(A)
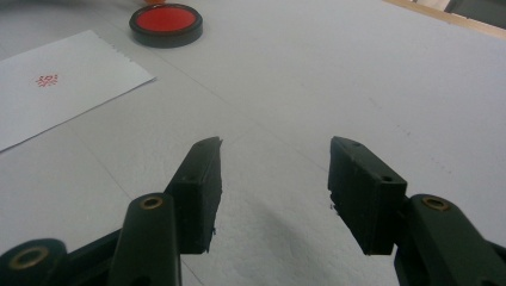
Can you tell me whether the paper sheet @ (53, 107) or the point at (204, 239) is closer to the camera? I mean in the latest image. The point at (204, 239).
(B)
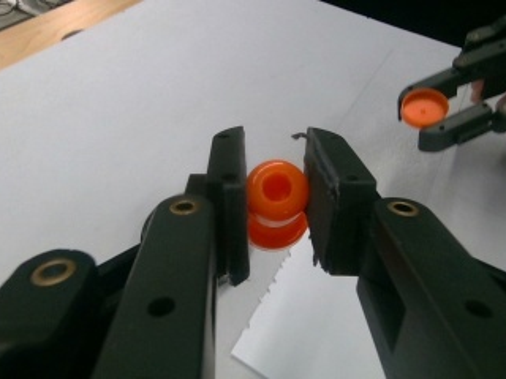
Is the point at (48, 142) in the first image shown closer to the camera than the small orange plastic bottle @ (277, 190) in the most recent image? No.
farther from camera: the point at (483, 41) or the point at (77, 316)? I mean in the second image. The point at (483, 41).
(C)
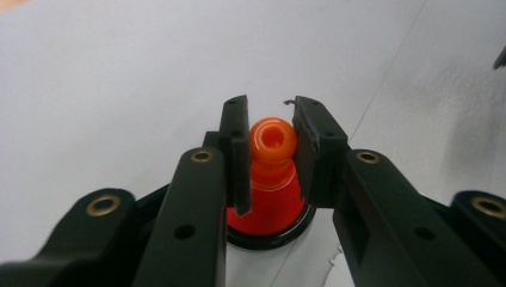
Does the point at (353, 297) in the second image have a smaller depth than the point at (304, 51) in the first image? Yes.
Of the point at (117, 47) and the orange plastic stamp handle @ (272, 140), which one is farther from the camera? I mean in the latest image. The point at (117, 47).
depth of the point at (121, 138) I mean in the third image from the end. 0.165 m.
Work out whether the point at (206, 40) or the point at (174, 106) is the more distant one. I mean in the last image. The point at (206, 40).
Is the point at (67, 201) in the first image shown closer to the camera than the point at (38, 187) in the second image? Yes.
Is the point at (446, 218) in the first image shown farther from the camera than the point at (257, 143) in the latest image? No.
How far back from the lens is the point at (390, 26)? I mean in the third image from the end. 0.297 m.
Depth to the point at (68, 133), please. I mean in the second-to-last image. 0.280 m.
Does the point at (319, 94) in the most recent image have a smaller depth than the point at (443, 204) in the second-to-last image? Yes.
